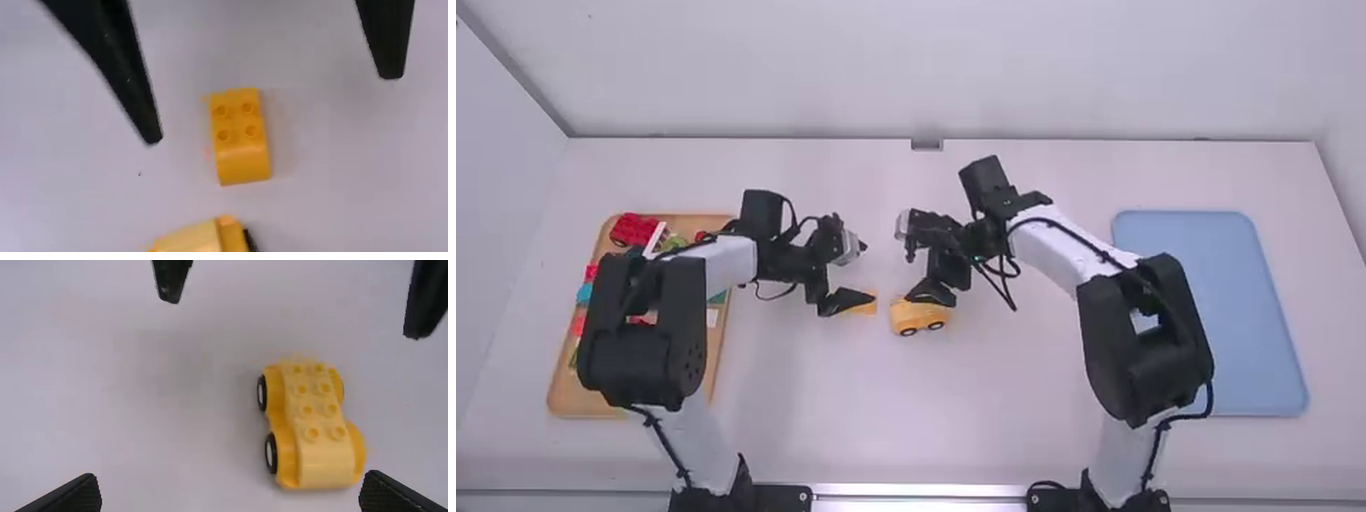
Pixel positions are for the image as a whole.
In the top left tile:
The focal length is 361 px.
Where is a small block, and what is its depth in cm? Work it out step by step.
Pixel: (241, 135)
Edge pixels: (232, 89), (245, 183)
Size in the image = √((245 − 232)² + (183 − 89)²) = 95 px
Real size ≈ 6.0 cm
Distance = focal length × real size / size in the image = 361 × 6.0 / 95 = 22.8 cm
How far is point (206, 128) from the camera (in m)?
0.24
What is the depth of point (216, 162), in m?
0.21
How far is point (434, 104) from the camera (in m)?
0.23
